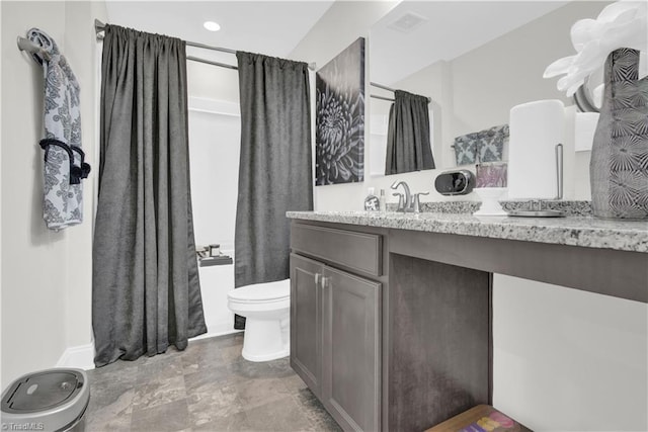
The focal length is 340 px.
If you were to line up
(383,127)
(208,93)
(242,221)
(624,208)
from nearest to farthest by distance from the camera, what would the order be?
(624,208), (383,127), (242,221), (208,93)

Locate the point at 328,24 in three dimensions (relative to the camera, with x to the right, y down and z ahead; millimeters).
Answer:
(34, -1414, 2479)

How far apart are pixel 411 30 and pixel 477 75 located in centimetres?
49

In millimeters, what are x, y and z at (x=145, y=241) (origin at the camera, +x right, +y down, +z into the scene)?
(-1142, 162, 2143)

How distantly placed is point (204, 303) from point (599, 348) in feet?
8.74

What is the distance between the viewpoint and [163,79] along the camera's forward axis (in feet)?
7.25

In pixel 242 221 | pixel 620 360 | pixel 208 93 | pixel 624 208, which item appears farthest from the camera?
pixel 208 93

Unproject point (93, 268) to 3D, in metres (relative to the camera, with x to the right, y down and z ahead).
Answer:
(-1.41, 0.32, 2.05)

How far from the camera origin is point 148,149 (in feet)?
7.02

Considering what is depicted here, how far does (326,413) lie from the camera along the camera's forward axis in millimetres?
1544

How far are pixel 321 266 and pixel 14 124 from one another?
1.34 m

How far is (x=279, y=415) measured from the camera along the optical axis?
153 centimetres

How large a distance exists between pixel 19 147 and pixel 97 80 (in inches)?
37.8

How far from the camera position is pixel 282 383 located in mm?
1794

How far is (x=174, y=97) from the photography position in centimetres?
224

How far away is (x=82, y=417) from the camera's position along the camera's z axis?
1.03 m

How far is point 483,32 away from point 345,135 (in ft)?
3.50

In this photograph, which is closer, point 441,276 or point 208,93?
point 441,276

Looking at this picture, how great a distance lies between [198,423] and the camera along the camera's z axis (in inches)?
58.2

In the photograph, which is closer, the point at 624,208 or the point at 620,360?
the point at 624,208

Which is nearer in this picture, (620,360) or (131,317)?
(620,360)

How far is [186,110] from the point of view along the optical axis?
233cm

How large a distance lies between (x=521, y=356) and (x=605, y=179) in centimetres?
78
